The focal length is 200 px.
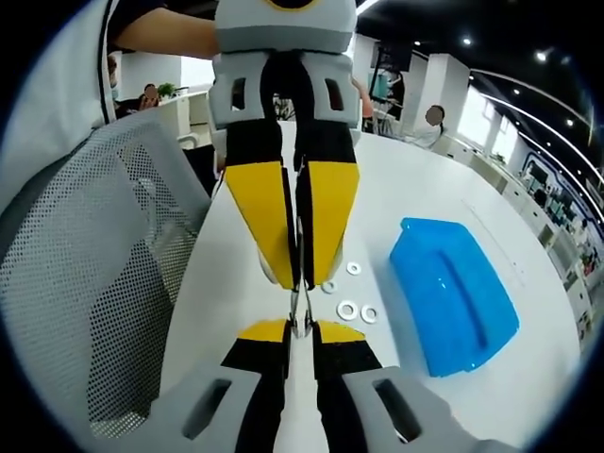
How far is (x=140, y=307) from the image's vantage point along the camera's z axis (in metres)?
0.14

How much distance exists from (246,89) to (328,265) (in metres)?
0.09

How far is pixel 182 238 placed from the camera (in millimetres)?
228

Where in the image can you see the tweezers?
(297, 306)

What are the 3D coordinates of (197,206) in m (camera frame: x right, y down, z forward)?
(-0.145, -0.034, 0.244)

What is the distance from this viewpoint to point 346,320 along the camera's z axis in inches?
6.35

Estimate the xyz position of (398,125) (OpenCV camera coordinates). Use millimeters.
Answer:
(1278, -1435, 2219)

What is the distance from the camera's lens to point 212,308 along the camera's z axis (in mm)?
152

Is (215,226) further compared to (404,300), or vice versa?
(215,226)

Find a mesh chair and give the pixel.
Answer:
[114,245]

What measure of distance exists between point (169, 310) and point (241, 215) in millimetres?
150

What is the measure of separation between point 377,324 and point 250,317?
113 millimetres

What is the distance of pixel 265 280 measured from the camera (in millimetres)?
182

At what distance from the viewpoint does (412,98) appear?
3140 mm

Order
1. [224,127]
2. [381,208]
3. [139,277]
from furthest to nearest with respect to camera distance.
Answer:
[381,208]
[139,277]
[224,127]

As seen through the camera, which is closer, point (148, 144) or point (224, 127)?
point (224, 127)

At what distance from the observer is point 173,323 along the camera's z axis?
13.1 cm

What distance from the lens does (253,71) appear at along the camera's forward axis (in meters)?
0.07

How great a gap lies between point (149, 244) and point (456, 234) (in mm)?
388
